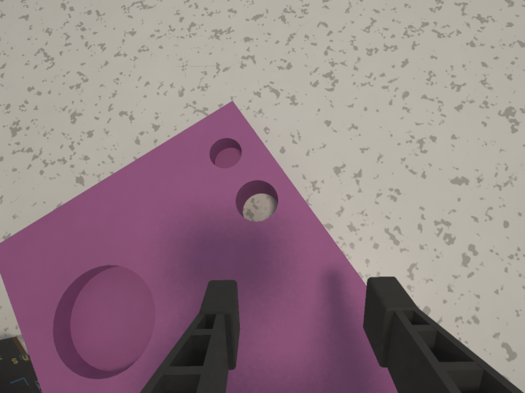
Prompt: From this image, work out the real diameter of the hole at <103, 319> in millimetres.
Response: 52

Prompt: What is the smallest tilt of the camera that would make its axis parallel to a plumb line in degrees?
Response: 16

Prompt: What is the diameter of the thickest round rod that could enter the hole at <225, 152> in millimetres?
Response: 18

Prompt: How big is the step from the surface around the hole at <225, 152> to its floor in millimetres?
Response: 13

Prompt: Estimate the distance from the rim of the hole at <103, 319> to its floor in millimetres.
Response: 12

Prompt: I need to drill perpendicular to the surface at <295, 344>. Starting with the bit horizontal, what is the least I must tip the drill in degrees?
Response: 90

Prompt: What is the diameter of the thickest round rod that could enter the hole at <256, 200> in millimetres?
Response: 22

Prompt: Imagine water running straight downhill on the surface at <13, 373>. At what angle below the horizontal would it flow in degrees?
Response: 90

